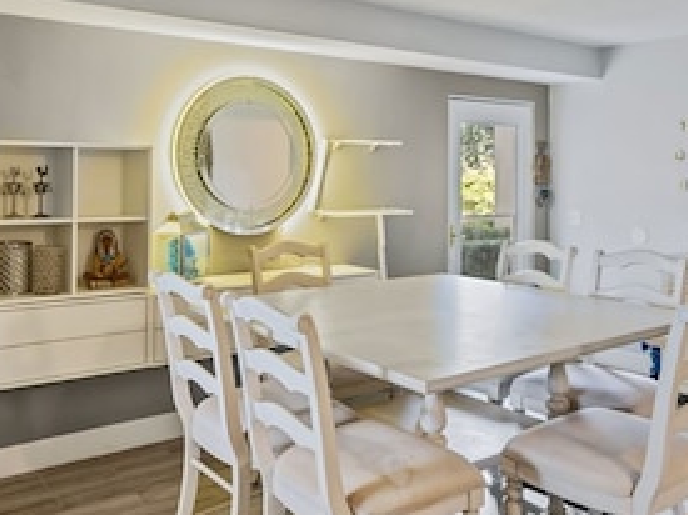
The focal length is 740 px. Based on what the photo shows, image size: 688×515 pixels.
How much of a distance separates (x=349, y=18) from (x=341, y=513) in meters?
2.65

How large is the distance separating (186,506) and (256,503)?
0.73 meters

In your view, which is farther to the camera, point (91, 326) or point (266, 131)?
point (266, 131)

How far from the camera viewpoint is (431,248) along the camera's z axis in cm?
520

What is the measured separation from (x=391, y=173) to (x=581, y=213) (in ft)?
5.36

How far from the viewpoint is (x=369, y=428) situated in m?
2.42

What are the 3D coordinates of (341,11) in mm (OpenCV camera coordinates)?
(-10, -1304, 3794)

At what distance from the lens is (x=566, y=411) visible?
2.87m

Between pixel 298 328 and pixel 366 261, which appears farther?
pixel 366 261

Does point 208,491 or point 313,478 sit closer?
point 313,478

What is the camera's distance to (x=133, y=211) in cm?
377

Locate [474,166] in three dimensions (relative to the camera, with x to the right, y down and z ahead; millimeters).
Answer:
(966, -688, 5412)

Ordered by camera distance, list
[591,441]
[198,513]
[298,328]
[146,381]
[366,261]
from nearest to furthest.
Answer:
[298,328]
[591,441]
[198,513]
[146,381]
[366,261]

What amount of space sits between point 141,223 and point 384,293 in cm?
128

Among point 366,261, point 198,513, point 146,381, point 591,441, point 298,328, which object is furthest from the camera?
point 366,261

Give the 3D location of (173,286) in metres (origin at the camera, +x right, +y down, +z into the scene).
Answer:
(-0.54, 0.08, 2.45)

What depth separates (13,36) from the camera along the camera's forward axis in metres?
3.41

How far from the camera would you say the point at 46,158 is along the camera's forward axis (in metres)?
3.59

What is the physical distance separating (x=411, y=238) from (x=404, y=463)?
301 cm

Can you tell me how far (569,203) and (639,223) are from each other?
2.07 ft

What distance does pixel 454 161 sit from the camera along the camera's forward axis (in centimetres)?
526

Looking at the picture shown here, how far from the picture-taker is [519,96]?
18.1 ft

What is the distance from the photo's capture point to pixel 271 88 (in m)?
4.21
